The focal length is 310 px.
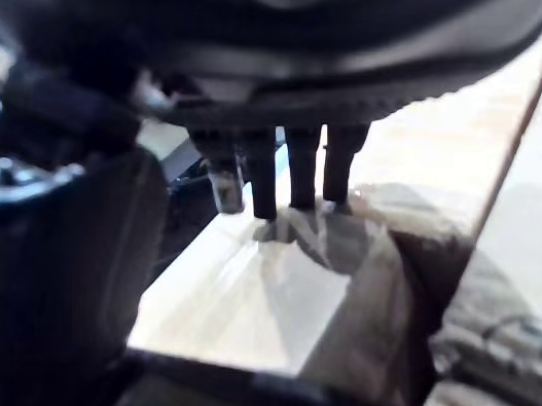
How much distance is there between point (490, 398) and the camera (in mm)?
80

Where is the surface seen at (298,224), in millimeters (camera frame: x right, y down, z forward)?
(11, 9, 123)

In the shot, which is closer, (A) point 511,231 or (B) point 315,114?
(B) point 315,114

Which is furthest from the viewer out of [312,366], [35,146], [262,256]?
[262,256]

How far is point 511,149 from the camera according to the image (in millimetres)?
123

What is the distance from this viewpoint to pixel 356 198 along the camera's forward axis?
0.422 feet

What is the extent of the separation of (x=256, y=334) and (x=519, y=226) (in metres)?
0.09

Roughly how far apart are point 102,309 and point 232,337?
0.175 ft

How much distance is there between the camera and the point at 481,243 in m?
0.10

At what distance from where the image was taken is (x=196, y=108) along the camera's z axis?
0.205ft

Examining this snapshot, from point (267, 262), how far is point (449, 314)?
59 millimetres

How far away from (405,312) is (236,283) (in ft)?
0.20

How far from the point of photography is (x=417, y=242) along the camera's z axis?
0.380 ft

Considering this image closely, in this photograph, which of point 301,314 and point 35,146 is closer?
point 35,146

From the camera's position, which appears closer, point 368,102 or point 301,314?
point 368,102

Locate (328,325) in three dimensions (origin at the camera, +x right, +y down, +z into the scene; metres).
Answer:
(0.017, 0.036, 0.090)

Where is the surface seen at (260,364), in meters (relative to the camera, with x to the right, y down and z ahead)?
(-0.003, 0.046, 0.088)

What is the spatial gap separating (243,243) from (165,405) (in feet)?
0.22

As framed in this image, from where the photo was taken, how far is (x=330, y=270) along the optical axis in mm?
103

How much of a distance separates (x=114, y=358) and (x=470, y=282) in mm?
99

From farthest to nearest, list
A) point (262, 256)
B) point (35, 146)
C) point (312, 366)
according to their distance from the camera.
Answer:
point (262, 256)
point (312, 366)
point (35, 146)

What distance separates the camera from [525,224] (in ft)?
0.33

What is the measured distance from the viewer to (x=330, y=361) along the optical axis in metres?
0.09
